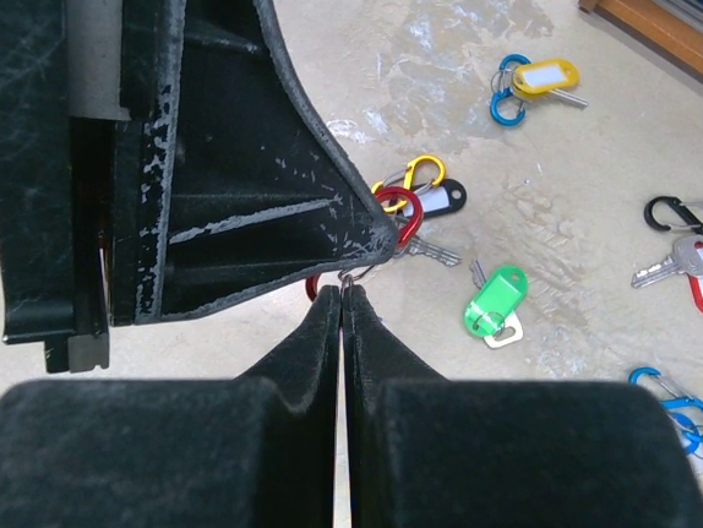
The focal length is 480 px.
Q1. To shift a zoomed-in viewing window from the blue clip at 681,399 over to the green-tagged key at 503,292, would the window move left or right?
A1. left

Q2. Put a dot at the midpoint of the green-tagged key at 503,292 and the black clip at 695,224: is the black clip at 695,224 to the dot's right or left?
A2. right

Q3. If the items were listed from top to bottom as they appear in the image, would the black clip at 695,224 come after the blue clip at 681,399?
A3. no

